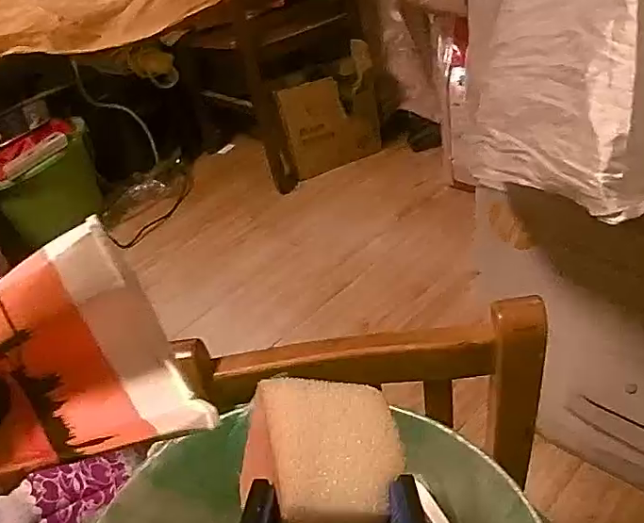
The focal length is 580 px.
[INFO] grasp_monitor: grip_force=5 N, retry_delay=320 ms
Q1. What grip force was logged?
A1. The logged grip force was 5 N.

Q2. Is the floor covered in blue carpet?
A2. No, it's brown and wood-look.

Q3. Does the green bucket at pixel x=46, y=187 sit beyond the 3000 mm mark from the camera?
A3. no

Q4. camera to point x=521, y=228 distance pls
A4. 635 mm

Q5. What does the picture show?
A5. A gripper holds a sponge-like block over a round green container by a wooden chair, with a cluttered room behind.

Q6. Camera distance of point x=232, y=291?
A6. 1274 mm

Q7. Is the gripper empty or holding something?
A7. Holding

Q8. Out of point x=402, y=254 and point x=166, y=52, which one is the farther away?
A8. point x=166, y=52

